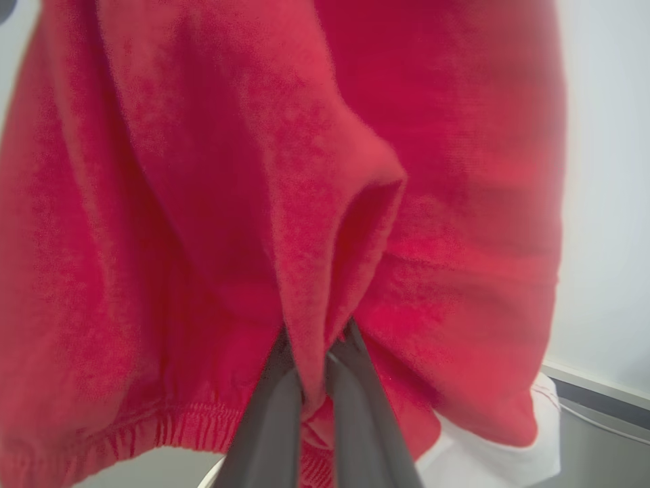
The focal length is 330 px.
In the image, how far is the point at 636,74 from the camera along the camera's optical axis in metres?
0.396

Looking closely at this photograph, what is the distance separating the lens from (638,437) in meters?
0.546

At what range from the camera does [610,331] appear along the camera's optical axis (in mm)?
529

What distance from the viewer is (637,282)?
18.92 inches

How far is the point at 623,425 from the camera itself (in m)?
0.564

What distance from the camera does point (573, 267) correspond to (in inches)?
20.56

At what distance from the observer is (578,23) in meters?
0.407

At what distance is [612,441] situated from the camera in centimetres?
55.1

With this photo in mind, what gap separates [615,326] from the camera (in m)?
0.522

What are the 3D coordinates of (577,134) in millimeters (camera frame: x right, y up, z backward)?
(325, 140, -444)

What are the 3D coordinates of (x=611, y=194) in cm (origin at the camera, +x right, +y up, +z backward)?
(38.4, 6.6, -45.7)

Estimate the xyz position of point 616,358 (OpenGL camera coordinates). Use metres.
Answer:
(0.482, -0.188, -0.542)
